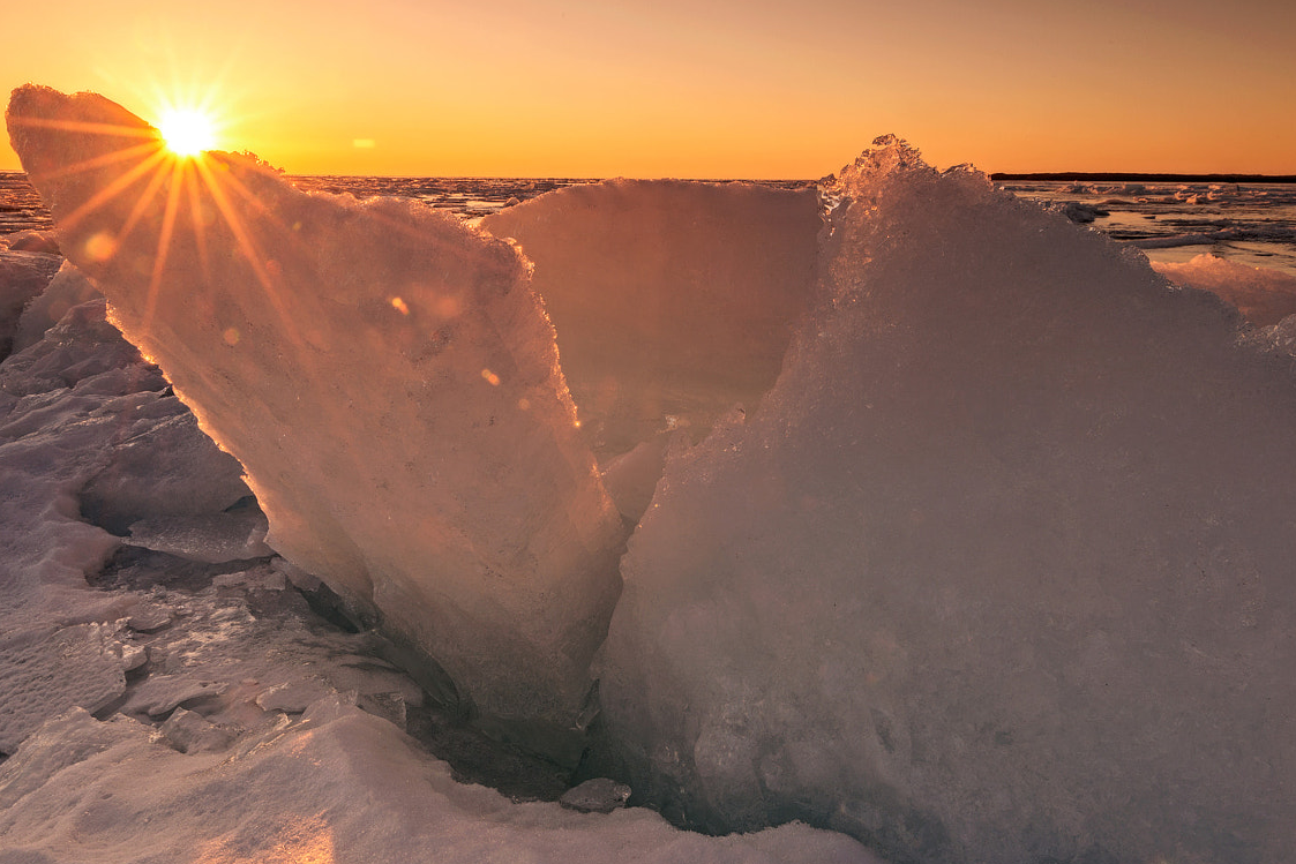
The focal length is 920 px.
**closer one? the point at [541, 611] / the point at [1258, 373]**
point at [1258, 373]

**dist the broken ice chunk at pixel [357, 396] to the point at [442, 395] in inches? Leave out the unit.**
3.8

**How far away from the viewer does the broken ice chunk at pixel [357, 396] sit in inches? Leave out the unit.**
31.7

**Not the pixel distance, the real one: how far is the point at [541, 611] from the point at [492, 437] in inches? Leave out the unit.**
7.7

